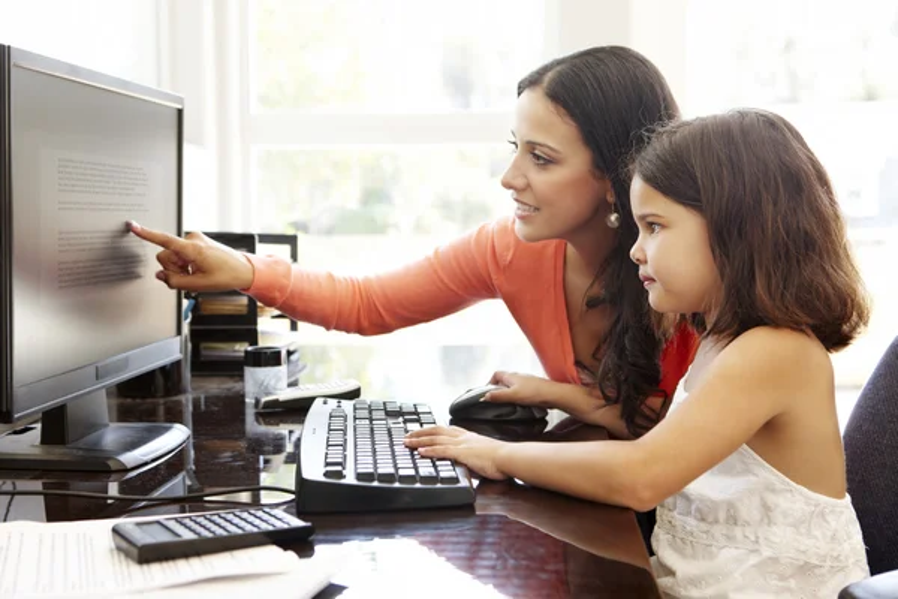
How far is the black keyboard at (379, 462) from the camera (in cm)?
100.0
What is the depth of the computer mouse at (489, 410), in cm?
144.6
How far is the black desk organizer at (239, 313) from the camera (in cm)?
194.8
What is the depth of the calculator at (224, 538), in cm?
81.4
